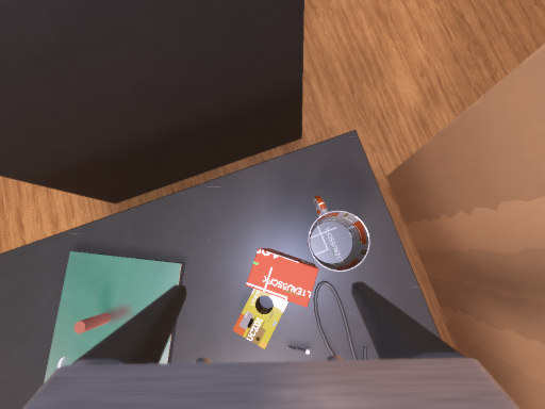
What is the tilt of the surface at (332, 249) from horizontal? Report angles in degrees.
0
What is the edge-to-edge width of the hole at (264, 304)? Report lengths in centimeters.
2.6
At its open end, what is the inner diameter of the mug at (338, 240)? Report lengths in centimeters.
7.3
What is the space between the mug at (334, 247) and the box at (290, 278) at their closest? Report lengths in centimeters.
0.5
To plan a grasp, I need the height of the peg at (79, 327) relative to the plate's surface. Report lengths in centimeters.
5.4
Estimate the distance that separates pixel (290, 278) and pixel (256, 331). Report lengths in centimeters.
12.6
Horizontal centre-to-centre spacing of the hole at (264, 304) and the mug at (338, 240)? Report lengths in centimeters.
13.2
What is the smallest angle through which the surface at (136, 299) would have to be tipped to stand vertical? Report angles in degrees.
90
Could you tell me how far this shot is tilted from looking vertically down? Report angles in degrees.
10
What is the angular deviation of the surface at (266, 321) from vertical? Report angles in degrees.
90
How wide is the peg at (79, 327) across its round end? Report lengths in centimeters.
1.7
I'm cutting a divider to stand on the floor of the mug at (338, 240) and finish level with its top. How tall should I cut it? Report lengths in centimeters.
8.7
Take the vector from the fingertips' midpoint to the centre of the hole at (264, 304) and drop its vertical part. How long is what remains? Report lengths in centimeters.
6.9
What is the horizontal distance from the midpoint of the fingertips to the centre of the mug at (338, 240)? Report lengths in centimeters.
6.9
